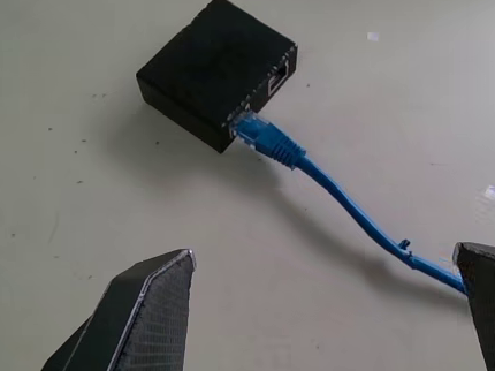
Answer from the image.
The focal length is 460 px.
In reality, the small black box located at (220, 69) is two inches wide.
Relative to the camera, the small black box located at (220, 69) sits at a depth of seven inches.
